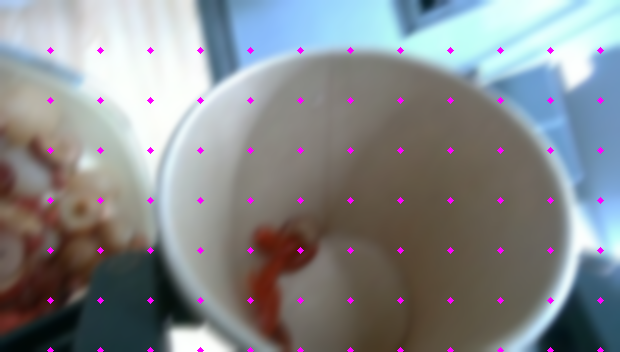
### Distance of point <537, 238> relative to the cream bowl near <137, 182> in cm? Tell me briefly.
Best guess: 17.0 centimetres.

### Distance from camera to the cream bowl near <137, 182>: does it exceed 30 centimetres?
nope

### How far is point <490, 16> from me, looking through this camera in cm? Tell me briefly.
Close to 125.7 centimetres.

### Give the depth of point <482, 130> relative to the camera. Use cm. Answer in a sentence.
The depth is 8.6 centimetres.

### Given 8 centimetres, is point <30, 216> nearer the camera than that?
nope

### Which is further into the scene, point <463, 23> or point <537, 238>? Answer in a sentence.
It would be point <463, 23>.

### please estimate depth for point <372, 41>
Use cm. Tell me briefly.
Depth: 140.8 centimetres.

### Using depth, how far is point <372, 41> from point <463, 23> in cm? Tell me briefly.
About 36.7 centimetres, straight-line.

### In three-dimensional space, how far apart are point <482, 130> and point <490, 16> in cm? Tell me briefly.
approx 149.1 centimetres

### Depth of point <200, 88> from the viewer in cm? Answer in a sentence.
That's 44.5 centimetres.

